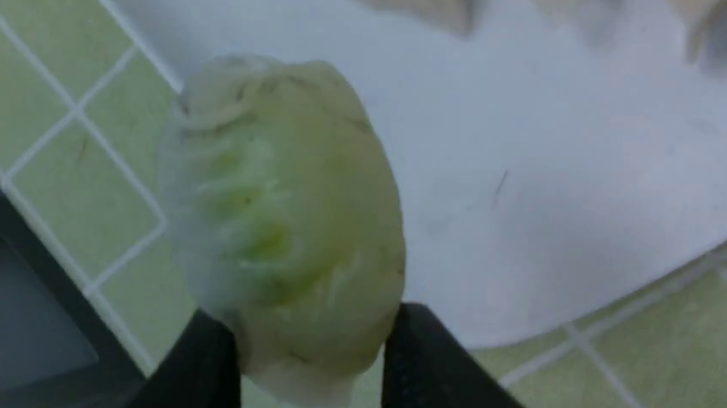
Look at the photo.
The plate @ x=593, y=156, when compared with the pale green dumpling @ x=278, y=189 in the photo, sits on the right.
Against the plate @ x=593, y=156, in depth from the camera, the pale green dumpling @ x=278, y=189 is closer.
